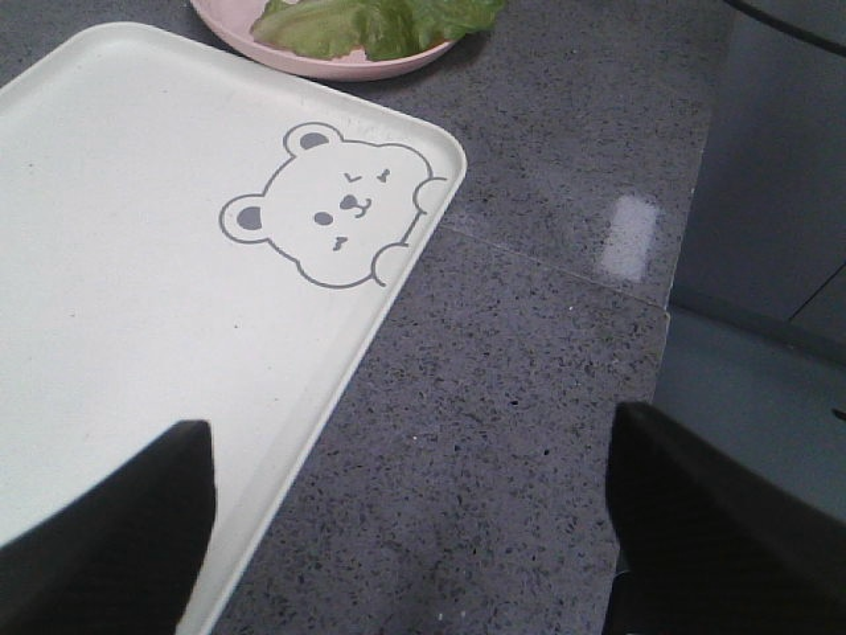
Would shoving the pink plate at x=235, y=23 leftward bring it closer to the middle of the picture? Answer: no
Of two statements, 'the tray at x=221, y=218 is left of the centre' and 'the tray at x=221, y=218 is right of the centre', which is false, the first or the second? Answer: the second
